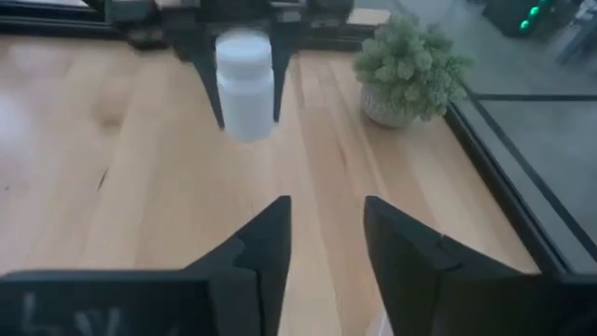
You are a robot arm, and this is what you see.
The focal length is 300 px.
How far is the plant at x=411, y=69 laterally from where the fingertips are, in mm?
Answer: right: 123 mm
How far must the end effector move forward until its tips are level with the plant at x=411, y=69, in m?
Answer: 0.278 m
